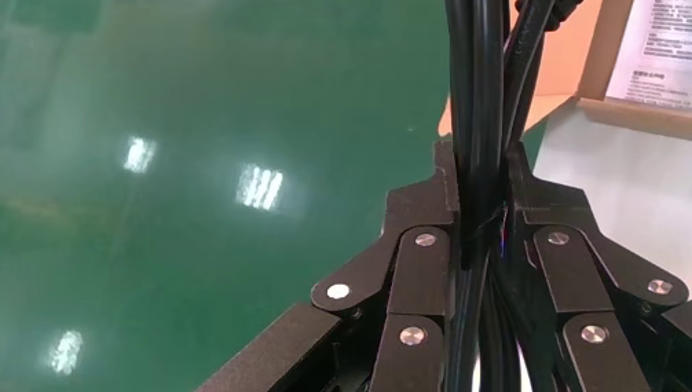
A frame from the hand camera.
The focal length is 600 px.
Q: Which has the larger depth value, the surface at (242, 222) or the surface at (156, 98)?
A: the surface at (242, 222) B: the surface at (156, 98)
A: B: the surface at (156, 98)
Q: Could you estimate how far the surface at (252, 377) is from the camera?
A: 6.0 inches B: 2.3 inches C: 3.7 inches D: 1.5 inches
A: C: 3.7 inches
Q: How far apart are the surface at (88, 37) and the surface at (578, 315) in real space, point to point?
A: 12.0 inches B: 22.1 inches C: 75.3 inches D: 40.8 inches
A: D: 40.8 inches
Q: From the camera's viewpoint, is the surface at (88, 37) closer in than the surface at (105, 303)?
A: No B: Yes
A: A: No
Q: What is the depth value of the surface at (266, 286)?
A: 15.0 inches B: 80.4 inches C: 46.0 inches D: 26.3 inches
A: D: 26.3 inches
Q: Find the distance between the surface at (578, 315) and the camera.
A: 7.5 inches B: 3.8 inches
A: B: 3.8 inches
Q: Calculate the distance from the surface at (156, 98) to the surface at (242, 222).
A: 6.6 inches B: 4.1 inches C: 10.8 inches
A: C: 10.8 inches
